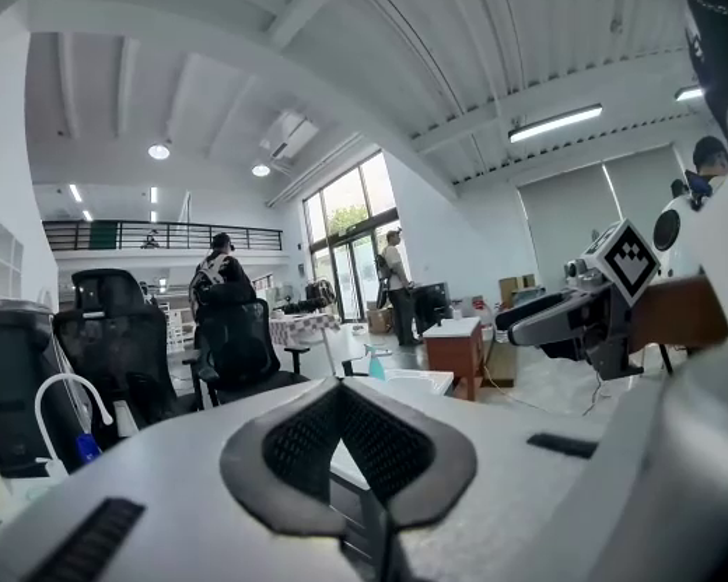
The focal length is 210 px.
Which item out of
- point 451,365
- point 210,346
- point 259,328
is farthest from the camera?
point 451,365

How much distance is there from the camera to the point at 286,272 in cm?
695.4

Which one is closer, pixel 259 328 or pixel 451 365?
pixel 259 328

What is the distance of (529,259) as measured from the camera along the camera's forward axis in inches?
130.94

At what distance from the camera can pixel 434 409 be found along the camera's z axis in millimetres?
72

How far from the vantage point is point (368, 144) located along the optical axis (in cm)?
466.4

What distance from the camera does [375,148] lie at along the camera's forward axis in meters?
4.856

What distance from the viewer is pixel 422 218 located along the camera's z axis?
4.382 metres

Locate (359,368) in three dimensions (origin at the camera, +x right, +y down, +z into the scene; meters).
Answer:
(-0.050, 1.005, 2.671)

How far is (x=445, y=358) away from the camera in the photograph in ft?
5.945

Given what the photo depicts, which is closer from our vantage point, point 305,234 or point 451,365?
point 451,365

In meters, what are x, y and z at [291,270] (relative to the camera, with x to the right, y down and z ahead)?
(-2.439, -0.680, 6.869)

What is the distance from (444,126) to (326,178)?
4.656m

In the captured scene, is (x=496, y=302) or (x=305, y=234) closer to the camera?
(x=496, y=302)

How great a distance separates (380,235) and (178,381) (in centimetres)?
523.2

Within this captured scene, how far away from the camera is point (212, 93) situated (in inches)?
112.84

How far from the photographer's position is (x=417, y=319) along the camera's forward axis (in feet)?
12.467

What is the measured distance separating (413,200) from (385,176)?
1.201 metres

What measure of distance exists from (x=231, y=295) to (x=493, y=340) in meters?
3.574

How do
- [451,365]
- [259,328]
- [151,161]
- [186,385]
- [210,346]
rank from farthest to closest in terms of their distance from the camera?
[151,161], [186,385], [451,365], [259,328], [210,346]

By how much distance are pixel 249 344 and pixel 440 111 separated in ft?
9.376

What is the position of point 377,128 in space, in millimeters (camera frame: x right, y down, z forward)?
(161, -1480, 1628)

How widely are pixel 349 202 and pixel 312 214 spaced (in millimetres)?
1510
